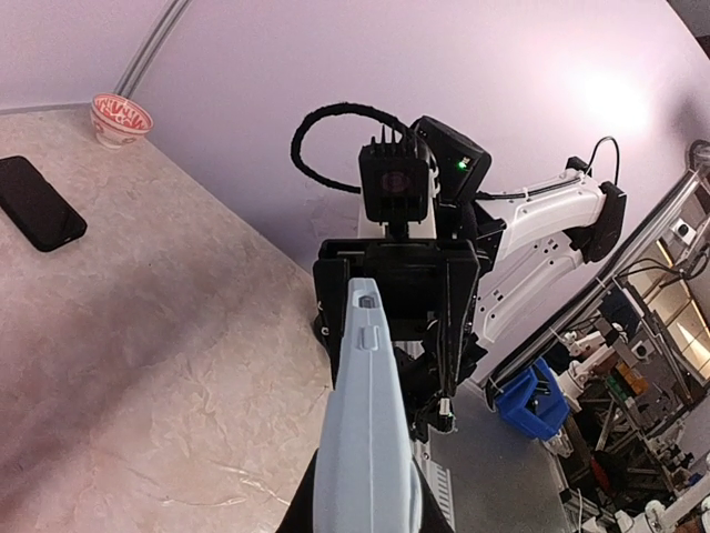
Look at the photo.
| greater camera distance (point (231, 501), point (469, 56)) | Point (469, 56) |
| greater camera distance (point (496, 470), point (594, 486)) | Point (594, 486) |
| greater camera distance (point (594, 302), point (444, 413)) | Point (594, 302) |
